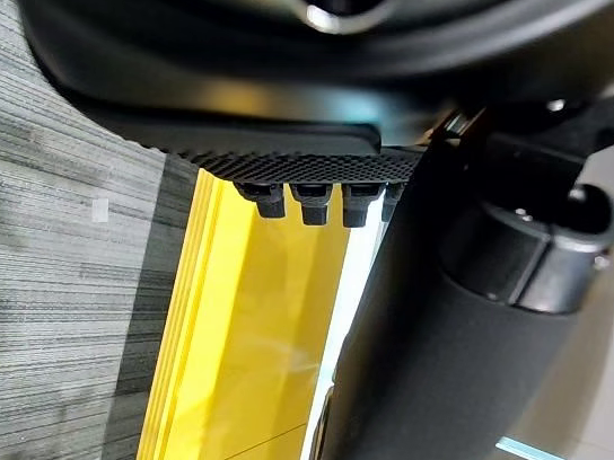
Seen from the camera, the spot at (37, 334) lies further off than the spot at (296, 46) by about 22 inches.
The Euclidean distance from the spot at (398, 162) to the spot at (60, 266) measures 27 inches.
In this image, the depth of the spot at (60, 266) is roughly 24 inches.
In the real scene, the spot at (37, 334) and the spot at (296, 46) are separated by 29 inches, point to point.
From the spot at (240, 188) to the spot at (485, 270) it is 5 inches.
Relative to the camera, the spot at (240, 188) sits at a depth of 6 inches.
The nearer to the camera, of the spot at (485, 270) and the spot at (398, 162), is the spot at (485, 270).
